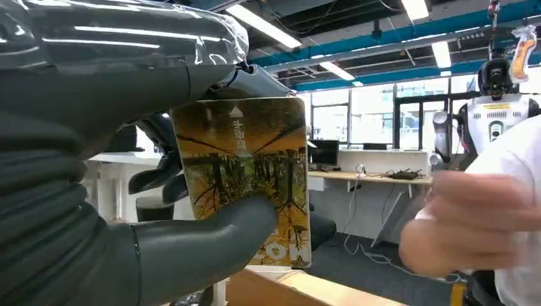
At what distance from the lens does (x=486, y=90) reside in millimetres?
1502
